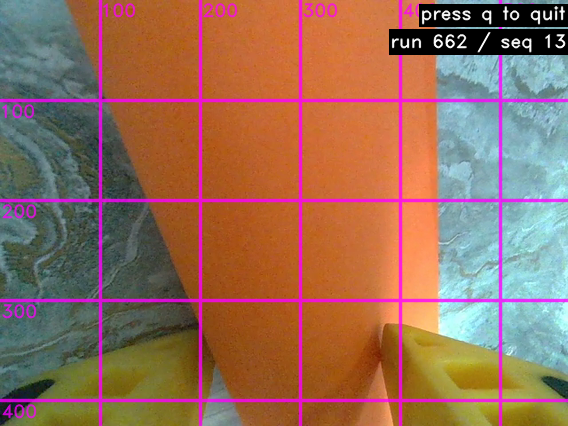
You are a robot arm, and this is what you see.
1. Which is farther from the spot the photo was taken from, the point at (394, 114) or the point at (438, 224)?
The point at (438, 224).
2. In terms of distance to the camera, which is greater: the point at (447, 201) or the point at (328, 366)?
The point at (447, 201).
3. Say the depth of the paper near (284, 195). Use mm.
75 millimeters.
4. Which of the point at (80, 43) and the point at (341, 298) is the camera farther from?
The point at (341, 298).
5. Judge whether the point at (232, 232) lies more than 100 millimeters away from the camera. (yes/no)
No.
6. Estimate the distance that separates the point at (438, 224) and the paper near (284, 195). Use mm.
75 millimeters.
